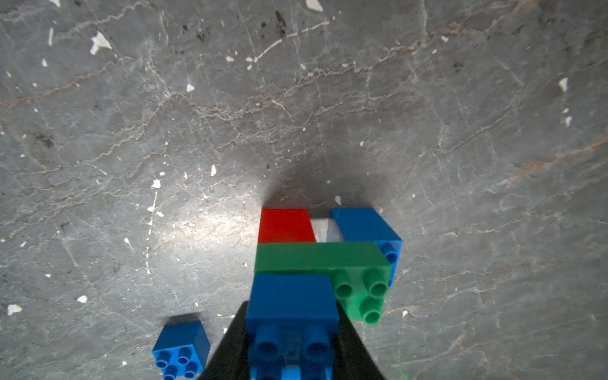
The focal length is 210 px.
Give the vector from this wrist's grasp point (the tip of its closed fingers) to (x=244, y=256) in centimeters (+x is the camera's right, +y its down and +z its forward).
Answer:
(-3.7, -0.5, 6.4)

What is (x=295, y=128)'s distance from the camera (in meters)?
0.130

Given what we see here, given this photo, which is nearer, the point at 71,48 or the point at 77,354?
the point at 71,48

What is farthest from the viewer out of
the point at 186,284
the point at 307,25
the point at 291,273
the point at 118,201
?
the point at 186,284

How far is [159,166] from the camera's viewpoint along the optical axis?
0.133m

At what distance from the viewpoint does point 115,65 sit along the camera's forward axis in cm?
11.3

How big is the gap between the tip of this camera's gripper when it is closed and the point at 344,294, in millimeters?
23

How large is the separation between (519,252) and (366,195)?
148mm

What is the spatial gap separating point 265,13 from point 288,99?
4.0 centimetres

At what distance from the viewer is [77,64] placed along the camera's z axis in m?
0.112

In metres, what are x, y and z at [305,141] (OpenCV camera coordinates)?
(0.008, -0.029, 0.133)

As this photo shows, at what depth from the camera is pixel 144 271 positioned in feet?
0.519

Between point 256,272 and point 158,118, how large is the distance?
0.328 ft

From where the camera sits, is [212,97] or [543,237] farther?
[543,237]

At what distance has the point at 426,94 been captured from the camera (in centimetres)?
12.9

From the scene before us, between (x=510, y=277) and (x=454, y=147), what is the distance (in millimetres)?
137

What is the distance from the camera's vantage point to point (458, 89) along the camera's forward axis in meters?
0.129

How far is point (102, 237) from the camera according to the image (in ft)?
0.481

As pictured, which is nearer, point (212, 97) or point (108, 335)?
point (212, 97)

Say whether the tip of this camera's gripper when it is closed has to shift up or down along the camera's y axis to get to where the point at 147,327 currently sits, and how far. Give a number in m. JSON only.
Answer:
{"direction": "down", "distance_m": 0.056}

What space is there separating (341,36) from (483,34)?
0.081 meters

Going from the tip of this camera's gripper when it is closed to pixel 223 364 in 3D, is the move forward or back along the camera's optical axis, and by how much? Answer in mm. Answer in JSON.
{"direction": "back", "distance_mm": 34}

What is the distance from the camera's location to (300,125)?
0.426ft

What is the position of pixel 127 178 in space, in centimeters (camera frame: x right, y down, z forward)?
(-10.4, -0.7, 13.4)

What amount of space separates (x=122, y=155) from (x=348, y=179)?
0.466 feet

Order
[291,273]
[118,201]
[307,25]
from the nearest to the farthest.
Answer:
1. [291,273]
2. [307,25]
3. [118,201]

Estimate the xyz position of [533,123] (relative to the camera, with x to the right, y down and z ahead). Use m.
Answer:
(0.158, -0.041, 0.140)
